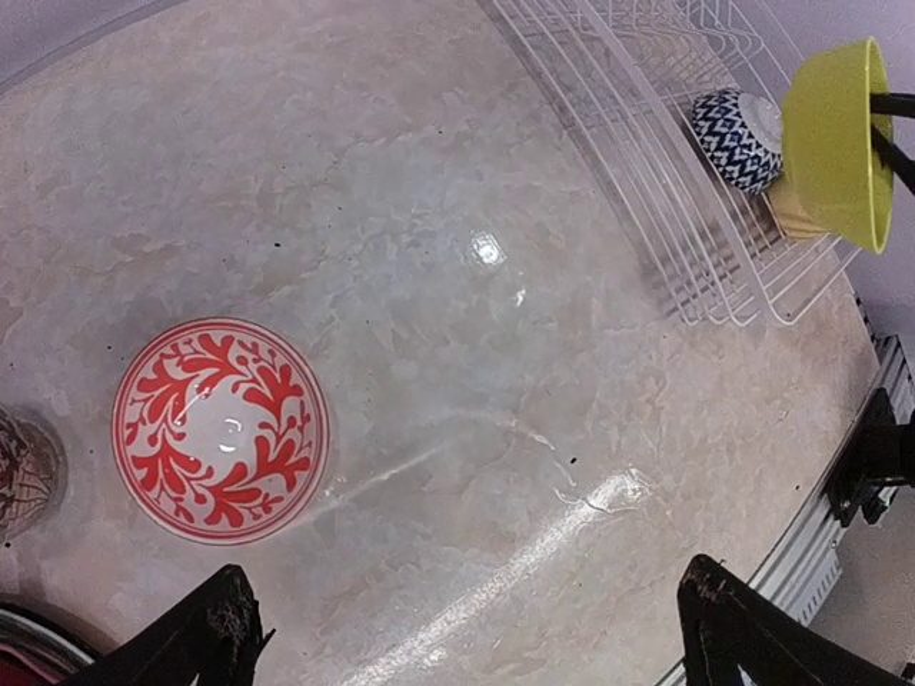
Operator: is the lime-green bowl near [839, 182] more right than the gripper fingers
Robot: Yep.
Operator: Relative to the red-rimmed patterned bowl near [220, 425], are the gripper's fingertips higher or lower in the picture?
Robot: Lower.
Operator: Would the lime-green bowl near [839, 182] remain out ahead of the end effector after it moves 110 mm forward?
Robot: Yep.
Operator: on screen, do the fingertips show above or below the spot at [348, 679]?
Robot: Above.
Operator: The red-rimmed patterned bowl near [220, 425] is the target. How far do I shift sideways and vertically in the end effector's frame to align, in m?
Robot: Left 0.140 m and down 0.075 m.
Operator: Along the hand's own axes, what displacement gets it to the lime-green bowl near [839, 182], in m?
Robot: Right 0.177 m, up 0.075 m and forward 0.132 m.
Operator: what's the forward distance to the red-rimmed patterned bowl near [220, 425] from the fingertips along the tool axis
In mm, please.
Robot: 161 mm.
